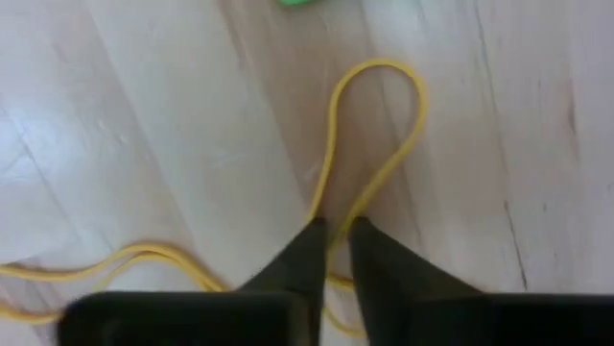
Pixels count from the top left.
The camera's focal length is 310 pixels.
### What's the straight distance from the narrow waist at (326, 213) over to the surface at (535, 126)? Tell me briefly.
Around 69 millimetres, point to point.

### What's the straight distance from the surface at (94, 330) over to the surface at (540, 272)? Tell me briefly.
Around 124 millimetres, point to point.

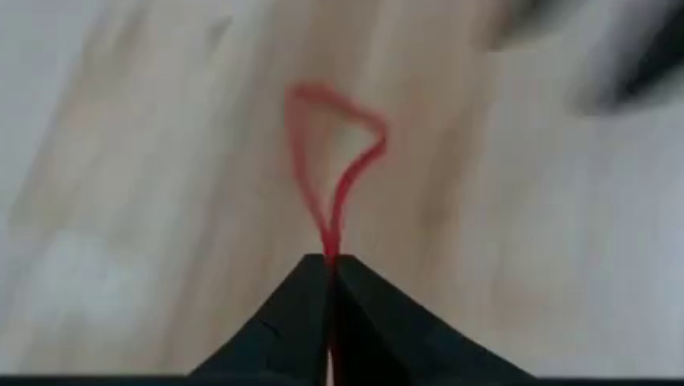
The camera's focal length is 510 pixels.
### What's the straight distance from the surface at (37, 268) over to the surface at (627, 291)? Tell me briefly.
Around 186 millimetres, point to point.

### What's the straight distance from the surface at (40, 106) over to the surface at (103, 27)? Tell me briefly.
Around 32 millimetres, point to point.

